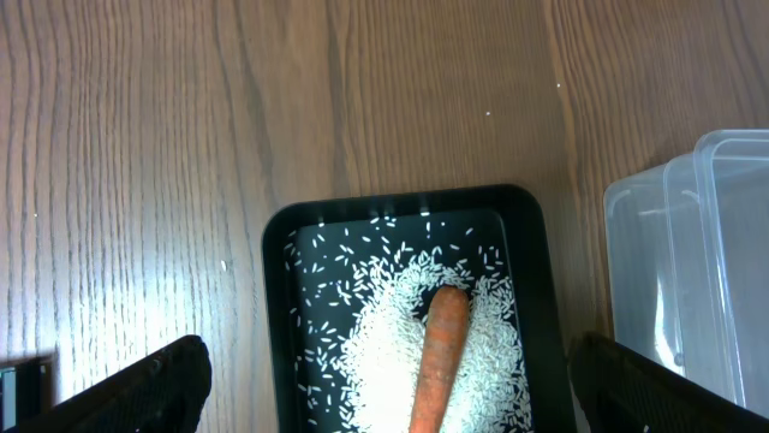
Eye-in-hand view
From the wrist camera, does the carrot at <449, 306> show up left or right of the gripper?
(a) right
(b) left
(a)
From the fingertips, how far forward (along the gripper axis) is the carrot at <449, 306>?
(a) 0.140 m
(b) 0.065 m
(a)
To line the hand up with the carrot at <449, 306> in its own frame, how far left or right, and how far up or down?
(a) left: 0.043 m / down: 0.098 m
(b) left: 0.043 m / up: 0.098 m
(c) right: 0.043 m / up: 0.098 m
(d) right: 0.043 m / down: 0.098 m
(d)
